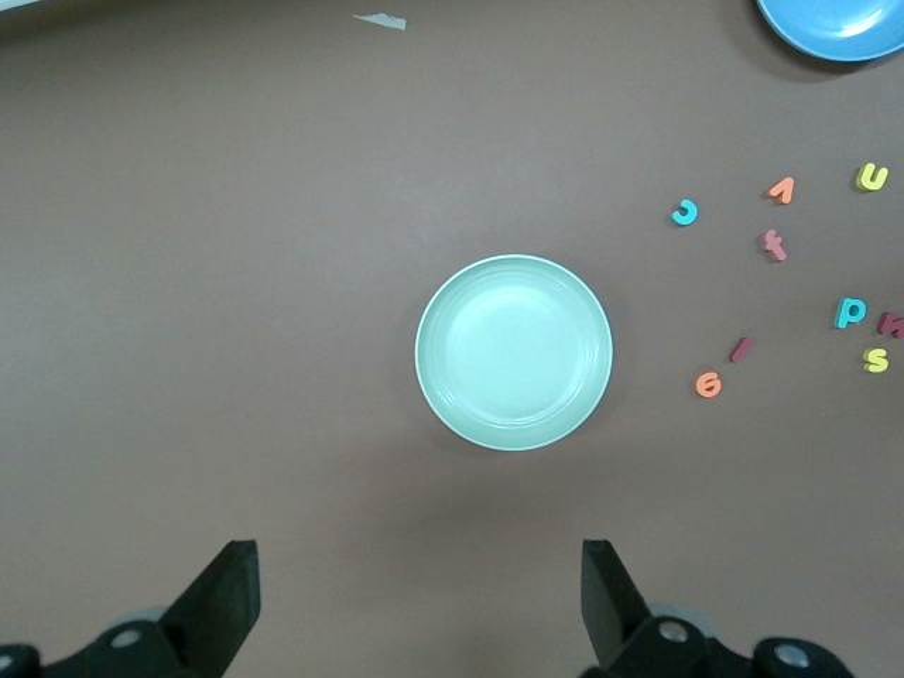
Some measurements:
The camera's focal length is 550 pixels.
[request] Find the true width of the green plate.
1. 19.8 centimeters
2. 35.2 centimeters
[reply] 1
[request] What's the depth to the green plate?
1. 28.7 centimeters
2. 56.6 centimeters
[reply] 2
